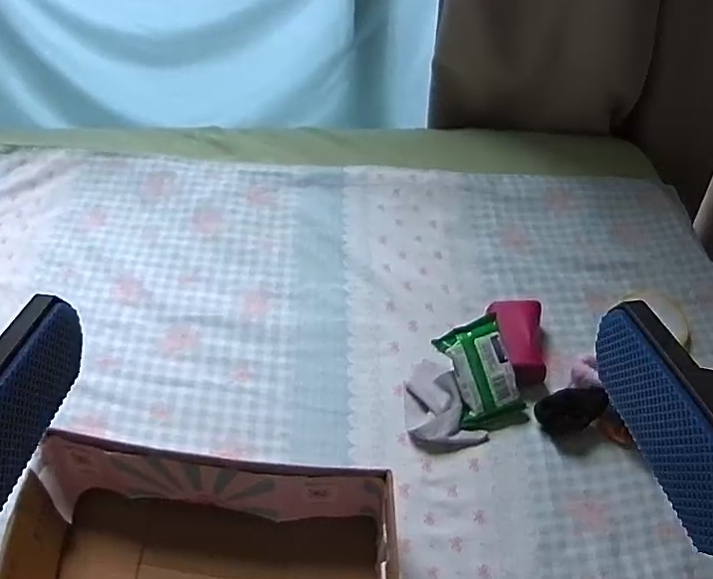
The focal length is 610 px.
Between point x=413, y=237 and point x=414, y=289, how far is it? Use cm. around 9.4 cm
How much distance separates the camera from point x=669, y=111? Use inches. around 38.3 in
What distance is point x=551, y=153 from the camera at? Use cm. around 98.3 cm
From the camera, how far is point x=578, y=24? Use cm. around 86.4 cm
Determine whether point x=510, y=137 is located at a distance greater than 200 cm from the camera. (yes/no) no
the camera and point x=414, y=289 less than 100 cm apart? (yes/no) yes
